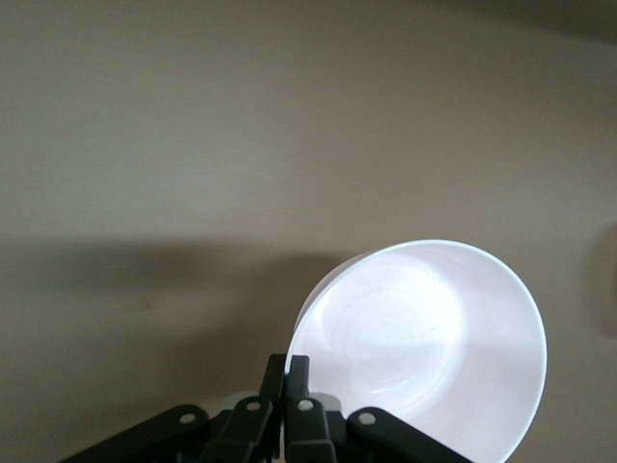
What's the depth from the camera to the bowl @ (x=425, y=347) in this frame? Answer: Depth: 19.6 centimeters.
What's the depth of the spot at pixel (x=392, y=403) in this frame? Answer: Depth: 19.4 centimeters.
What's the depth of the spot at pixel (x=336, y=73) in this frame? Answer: Depth: 25.0 centimeters.
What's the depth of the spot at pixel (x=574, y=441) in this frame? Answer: Depth: 35.5 centimeters.
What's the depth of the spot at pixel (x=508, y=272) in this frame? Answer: Depth: 15.8 centimeters.
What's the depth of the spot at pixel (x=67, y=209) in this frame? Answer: Depth: 20.7 centimeters.
